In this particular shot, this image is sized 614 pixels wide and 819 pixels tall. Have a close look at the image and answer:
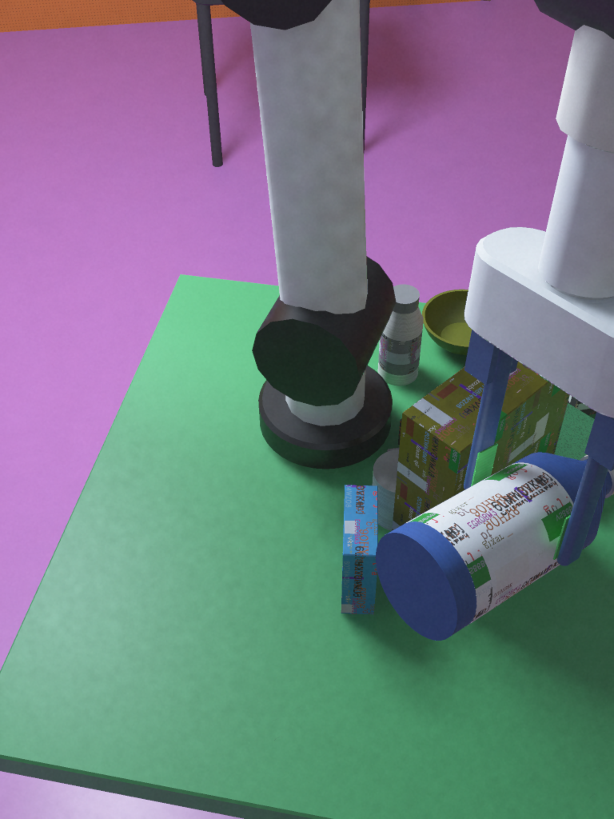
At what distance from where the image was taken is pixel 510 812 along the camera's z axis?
2.334ft

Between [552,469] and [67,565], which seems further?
[67,565]

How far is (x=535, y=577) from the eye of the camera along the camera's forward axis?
1.855 feet

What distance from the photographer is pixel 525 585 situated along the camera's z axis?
1.855 feet

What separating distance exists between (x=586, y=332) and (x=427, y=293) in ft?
5.802

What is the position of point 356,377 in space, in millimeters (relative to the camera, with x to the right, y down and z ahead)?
(43, -28, 844)

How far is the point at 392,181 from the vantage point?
99.55 inches

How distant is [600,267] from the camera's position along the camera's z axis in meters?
0.457

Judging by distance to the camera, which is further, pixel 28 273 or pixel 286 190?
pixel 28 273

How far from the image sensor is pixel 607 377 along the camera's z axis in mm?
463

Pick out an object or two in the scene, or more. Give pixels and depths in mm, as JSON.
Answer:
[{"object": "box", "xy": [360, 549], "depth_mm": 769}]

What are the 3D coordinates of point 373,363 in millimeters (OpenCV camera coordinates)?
(71, -49, 1042)

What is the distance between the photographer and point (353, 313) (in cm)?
84.3

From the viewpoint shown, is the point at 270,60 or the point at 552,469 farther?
the point at 270,60

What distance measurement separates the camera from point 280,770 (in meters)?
0.734

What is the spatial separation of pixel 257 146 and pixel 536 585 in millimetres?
2028

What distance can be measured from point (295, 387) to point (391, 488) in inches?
4.94

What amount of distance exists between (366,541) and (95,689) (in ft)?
0.812
